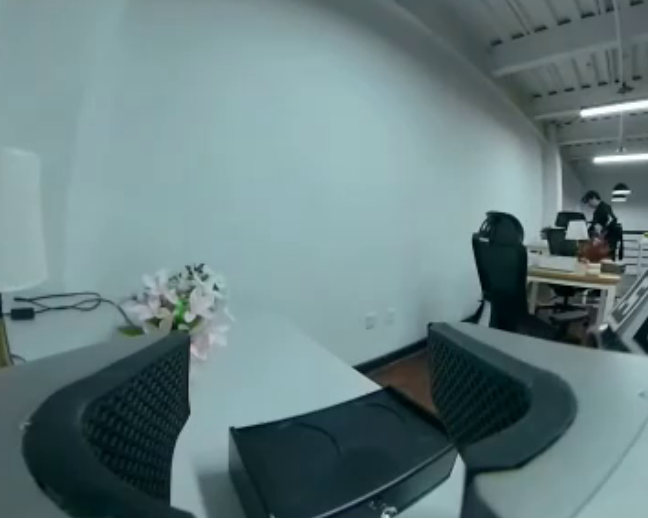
1. Which of point x=491, y=209 and point x=339, y=429 is at the front, depth-wise?
point x=339, y=429
2. Depth comparison between point x=282, y=2 and point x=445, y=118: which is farther?
point x=445, y=118
3. Do you think point x=559, y=198 or point x=332, y=105 is closer to the camera?
point x=332, y=105
4. Tell me the distance between the camera and point x=418, y=304. [meters] No need to be exact. Number only.
2.0
5. Compute the norm of the vector from point x=282, y=2 to point x=491, y=209. [meters] No need to be exact. Number only.
2.5
